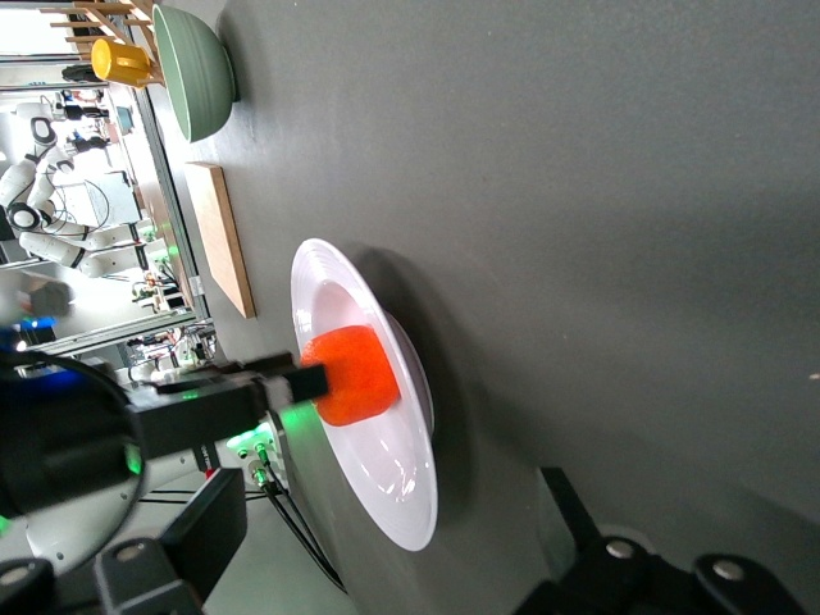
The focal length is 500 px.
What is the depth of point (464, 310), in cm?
24.9
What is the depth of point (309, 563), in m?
0.838
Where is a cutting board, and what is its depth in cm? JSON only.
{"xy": [206, 178], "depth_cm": 73.7}
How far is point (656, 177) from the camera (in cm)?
14.2
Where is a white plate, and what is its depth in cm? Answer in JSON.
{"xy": [382, 451], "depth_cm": 37.0}
